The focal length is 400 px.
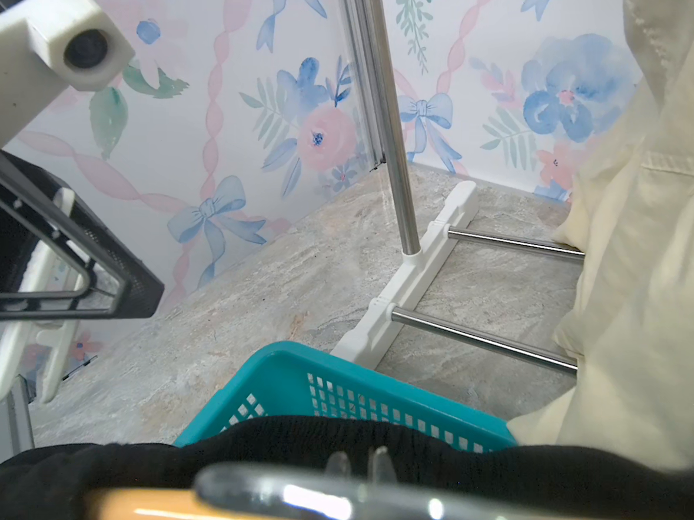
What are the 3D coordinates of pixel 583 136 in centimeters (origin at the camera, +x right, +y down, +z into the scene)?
(34.1, -16.7, 54.6)

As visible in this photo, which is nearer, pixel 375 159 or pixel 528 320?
pixel 528 320

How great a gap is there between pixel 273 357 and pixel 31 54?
0.255 meters

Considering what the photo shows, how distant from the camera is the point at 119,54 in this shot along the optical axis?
0.621 ft

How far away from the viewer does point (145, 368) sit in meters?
0.546

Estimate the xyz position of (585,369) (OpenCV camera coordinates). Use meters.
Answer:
(0.116, 0.049, 0.185)

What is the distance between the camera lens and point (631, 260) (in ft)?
0.719

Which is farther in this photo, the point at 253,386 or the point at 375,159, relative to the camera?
the point at 375,159

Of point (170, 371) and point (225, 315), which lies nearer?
point (170, 371)

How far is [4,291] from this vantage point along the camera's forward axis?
0.152 m

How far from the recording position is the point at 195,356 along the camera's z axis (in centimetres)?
53.9

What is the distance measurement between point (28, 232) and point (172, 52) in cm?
51.3

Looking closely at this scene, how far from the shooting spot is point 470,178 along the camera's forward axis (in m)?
0.728

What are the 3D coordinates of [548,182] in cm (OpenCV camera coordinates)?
(32.8, -11.8, 62.1)

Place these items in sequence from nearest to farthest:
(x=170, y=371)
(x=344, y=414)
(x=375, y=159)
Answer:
1. (x=344, y=414)
2. (x=170, y=371)
3. (x=375, y=159)

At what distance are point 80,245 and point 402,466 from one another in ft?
0.502

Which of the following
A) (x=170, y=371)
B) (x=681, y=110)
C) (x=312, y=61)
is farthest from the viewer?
(x=312, y=61)

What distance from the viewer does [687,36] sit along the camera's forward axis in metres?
0.173

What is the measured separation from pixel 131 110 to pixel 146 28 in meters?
0.104

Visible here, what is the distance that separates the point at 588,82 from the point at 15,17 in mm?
587

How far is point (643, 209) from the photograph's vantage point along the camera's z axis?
0.201m

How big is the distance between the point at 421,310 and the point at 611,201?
244 millimetres

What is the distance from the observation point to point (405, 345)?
1.520 ft
